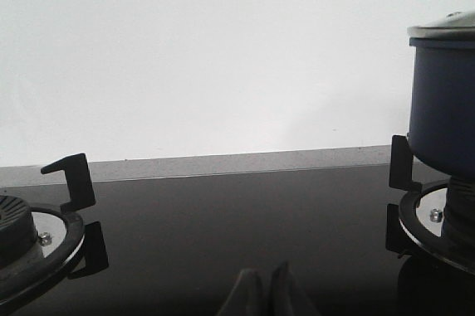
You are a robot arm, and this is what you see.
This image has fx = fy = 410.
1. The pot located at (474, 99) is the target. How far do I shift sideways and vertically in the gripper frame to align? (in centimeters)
right 12.4 cm; up 3.3 cm
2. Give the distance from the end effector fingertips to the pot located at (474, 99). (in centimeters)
19.3 cm
